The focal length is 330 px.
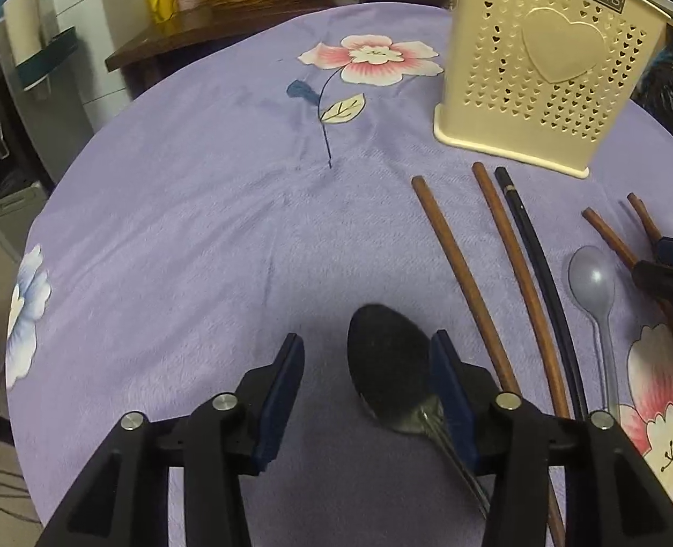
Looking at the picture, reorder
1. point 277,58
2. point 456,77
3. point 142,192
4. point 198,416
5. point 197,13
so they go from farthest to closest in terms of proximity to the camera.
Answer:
point 197,13 → point 277,58 → point 142,192 → point 456,77 → point 198,416

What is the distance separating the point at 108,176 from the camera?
0.710 ft

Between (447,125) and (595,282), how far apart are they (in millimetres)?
145

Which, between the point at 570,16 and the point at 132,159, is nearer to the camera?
the point at 570,16

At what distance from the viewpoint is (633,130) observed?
0.244m

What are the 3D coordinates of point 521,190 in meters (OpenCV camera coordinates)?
(0.122, -0.055, 0.189)

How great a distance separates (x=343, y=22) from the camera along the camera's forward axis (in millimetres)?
365

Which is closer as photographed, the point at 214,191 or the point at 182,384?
the point at 182,384

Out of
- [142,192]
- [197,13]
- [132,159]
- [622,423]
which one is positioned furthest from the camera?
[197,13]

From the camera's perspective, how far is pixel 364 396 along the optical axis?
0.125 meters

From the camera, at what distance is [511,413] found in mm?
66

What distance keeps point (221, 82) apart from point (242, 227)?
21.5 centimetres

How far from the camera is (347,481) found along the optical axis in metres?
0.110

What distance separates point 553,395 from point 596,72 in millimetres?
192

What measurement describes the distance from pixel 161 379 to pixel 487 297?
16.1 centimetres

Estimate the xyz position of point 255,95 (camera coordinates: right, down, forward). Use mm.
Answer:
(-77, -159, 261)

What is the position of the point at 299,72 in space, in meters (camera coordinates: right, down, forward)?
(-0.041, -0.199, 0.284)

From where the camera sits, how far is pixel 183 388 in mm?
130

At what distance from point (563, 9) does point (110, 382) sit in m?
0.313

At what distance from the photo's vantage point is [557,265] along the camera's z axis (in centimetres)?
15.6

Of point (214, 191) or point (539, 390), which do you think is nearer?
point (539, 390)

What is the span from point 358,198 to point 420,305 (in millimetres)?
74

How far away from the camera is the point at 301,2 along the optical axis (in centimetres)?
54.9
